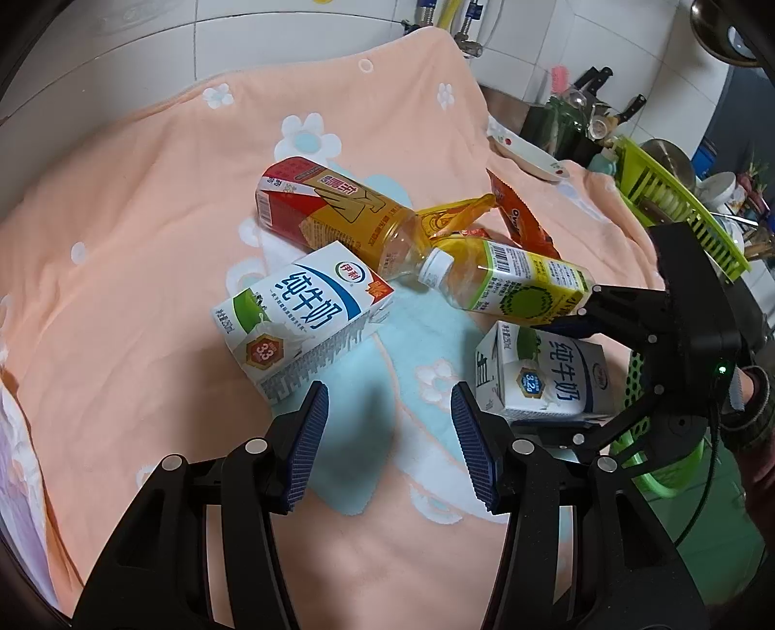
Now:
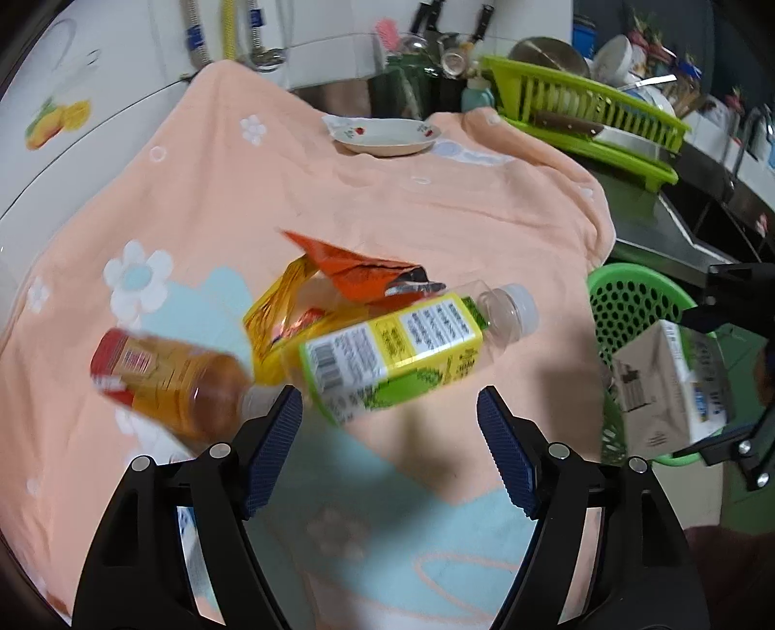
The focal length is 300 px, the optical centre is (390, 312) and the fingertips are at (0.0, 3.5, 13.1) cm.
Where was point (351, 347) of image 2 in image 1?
[516, 257]
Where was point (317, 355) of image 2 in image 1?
[495, 250]
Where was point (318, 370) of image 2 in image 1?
[495, 257]
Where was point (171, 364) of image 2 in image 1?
[381, 200]
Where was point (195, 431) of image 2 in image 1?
[379, 260]
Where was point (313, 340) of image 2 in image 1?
[492, 242]
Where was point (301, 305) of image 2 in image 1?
[474, 223]
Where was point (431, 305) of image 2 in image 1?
[561, 263]
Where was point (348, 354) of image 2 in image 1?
[514, 260]
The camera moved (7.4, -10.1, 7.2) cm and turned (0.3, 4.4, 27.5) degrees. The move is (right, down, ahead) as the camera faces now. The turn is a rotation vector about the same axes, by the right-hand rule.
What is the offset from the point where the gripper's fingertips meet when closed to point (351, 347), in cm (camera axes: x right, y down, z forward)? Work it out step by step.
Same point in image 1: (516, 257)
Lens distortion: too large to triangulate
Depth ≈ 16.1 cm
Right of the camera = (x - centre x) · depth / focal length = (351 - 390) · 16.1 / 300 = -2.1 cm
Down from the camera = (y - centre y) · depth / focal length = (347 - 312) · 16.1 / 300 = 1.9 cm
From the fingertips = (right, down, depth) - fingertips = (-2.1, 1.9, 16.1) - (0.0, 3.5, 13.1) = (-2.1, -1.6, 3.0) cm
Between the fingers? no
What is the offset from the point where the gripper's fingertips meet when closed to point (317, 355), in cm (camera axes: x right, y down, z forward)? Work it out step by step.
Same point in image 1: (495, 250)
Lens distortion: too large to triangulate
Depth ≈ 15.8 cm
Right of the camera ≈ -4.0 cm
Down from the camera ≈ 2.3 cm
From the fingertips = (right, down, depth) - fingertips = (-4.0, 2.3, 15.8) - (0.0, 3.5, 13.1) = (-4.0, -1.2, 2.7) cm
Between the fingers? no
